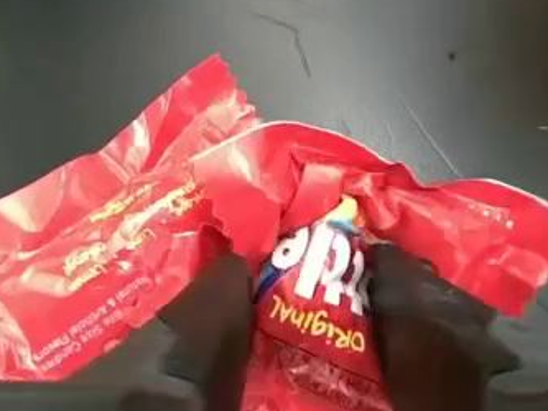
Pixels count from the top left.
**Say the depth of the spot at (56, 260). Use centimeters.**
Looking through the camera, the spot at (56, 260) is about 10.1 cm away.

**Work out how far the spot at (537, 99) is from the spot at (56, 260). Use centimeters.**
Measured point to point, the spot at (537, 99) and the spot at (56, 260) are 11.0 cm apart.

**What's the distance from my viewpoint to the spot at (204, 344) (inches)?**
Along the camera's viewing axis, the spot at (204, 344) is 2.8 in out.

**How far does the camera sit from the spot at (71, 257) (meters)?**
The camera sees the spot at (71, 257) at a depth of 0.101 m.

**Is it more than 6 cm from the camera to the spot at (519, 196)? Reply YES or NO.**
YES.

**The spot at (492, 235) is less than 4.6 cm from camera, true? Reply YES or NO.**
NO.

